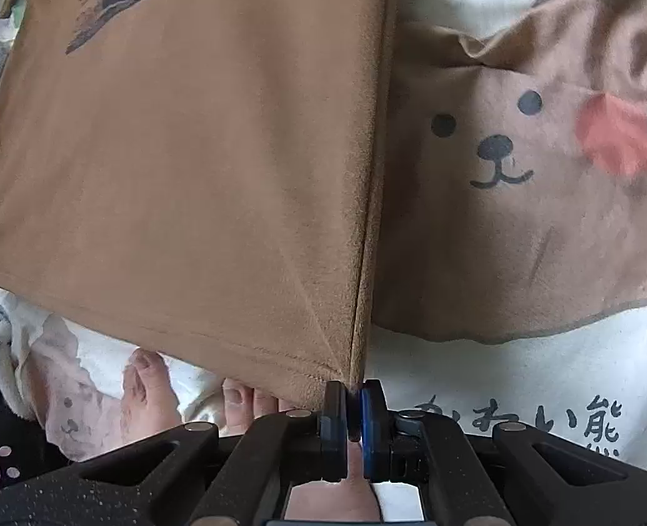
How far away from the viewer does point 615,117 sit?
Its depth is about 13.9 cm.

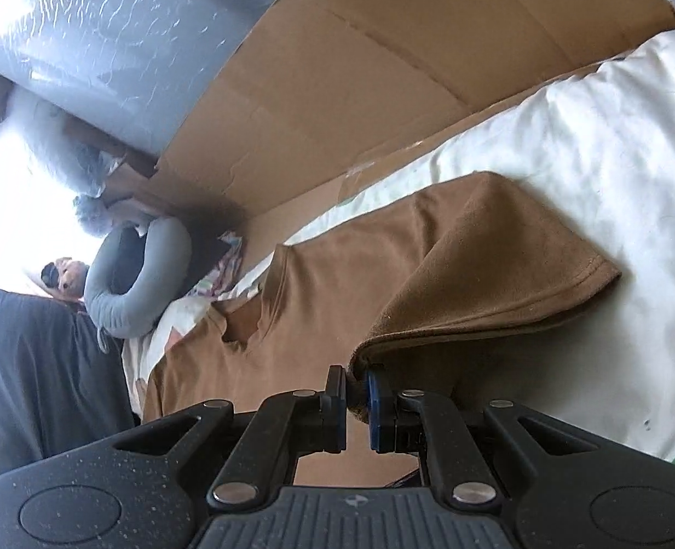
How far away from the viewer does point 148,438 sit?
Its depth is about 7.2 cm.

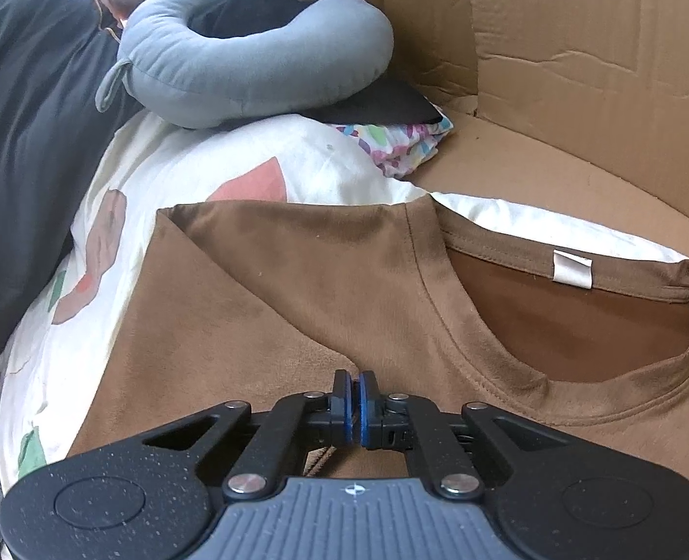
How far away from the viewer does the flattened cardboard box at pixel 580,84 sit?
Its depth is about 25.6 cm.

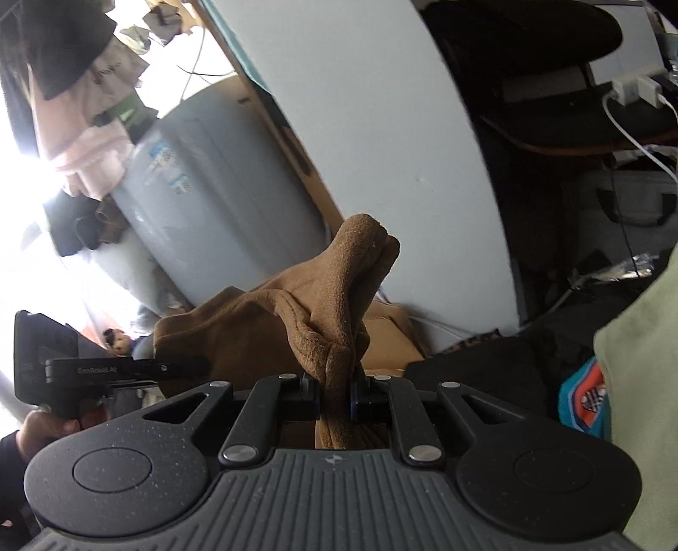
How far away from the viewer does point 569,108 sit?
Its depth is about 39.2 cm.

